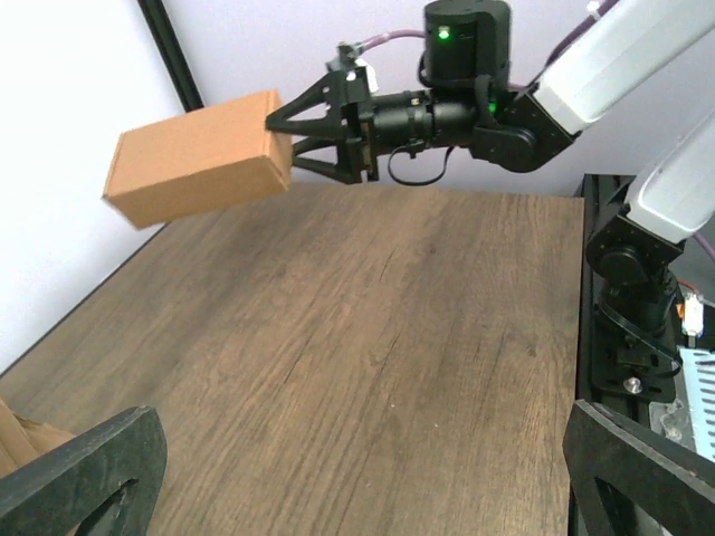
The distance from the fingertips to the box at [209, 159] is 38 cm.
